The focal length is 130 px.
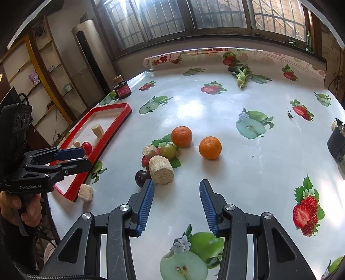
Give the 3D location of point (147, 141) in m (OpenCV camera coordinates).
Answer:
(-0.059, -0.014, 0.267)

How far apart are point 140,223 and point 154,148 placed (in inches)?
6.54

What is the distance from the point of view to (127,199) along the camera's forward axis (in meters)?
0.192

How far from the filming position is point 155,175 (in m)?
0.180

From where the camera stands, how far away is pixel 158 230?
0.496 ft

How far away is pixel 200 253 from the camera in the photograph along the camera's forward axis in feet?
0.395

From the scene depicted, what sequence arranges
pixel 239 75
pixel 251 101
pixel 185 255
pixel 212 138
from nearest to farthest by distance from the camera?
pixel 185 255
pixel 212 138
pixel 251 101
pixel 239 75

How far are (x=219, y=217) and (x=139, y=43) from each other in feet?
7.245

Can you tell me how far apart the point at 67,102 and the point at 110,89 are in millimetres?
751

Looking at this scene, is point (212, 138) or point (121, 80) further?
point (121, 80)

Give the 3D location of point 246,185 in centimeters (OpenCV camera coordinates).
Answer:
(9.8, 5.2, 16.1)

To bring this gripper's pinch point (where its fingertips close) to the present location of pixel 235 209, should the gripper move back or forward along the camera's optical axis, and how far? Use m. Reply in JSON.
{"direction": "back", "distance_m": 0.056}

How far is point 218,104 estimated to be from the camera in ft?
0.955

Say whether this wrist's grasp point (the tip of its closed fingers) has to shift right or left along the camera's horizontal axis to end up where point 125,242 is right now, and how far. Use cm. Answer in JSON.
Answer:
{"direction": "left", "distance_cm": 2.6}

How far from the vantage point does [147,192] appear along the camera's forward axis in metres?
0.100

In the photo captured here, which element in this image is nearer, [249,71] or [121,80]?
[249,71]

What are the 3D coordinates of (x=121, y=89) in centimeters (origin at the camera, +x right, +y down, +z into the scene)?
(-20.5, -22.5, 43.8)

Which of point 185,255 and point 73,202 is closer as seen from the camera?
point 185,255

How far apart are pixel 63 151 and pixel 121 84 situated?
1.207ft

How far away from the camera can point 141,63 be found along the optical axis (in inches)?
59.73

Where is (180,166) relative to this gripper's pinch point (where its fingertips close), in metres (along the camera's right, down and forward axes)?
(0.006, -0.008, 0.081)

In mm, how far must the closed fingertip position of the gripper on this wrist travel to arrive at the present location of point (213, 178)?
75

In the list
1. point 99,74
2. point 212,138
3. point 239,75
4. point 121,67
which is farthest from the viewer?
point 121,67

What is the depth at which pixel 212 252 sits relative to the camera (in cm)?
11.7

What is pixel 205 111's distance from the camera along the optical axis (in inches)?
11.20

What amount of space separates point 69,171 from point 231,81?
0.458 meters

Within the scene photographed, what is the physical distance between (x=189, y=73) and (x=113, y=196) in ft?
1.644
